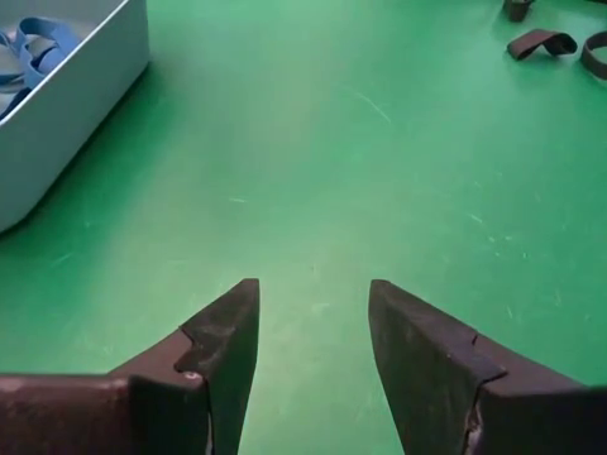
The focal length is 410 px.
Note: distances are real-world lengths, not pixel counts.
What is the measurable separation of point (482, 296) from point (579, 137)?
0.186 m

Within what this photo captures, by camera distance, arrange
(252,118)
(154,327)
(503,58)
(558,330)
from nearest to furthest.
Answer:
(154,327) → (558,330) → (252,118) → (503,58)

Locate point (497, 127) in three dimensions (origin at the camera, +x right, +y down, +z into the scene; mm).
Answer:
(158, -82, 347)

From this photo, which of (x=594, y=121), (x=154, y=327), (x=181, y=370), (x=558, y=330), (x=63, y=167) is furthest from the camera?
(x=594, y=121)

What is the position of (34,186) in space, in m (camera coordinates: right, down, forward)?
(-0.172, -0.026, 0.249)

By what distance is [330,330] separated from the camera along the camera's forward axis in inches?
9.32

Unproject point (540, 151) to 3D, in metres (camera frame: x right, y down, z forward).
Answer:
(0.185, -0.060, 0.336)

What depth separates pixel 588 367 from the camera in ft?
0.784

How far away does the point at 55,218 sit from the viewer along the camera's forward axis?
10.35 inches

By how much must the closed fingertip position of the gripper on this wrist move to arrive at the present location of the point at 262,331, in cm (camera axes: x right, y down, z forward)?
(-2.6, 3.9, 12.3)

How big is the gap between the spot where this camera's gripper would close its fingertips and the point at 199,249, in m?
0.164

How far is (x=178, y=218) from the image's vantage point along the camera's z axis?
27.2 cm

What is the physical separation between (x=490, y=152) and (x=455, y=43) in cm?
14.7

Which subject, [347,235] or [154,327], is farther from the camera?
[347,235]

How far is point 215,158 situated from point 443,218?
0.169 metres

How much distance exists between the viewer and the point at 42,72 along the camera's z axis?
0.980 ft

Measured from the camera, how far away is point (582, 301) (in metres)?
0.263

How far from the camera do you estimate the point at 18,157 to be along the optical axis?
0.225 metres

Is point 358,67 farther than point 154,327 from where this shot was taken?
Yes

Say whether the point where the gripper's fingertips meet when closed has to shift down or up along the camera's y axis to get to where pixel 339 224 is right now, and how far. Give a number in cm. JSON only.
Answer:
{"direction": "up", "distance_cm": 2.2}

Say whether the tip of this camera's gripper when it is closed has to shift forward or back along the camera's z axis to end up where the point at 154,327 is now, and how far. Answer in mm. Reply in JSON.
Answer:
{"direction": "forward", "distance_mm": 118}

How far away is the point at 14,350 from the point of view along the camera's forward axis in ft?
0.697

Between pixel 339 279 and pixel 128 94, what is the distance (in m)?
0.239

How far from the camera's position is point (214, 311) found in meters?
0.082

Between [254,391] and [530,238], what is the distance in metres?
0.208

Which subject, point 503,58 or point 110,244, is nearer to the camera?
point 110,244

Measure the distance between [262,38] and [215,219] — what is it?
216mm
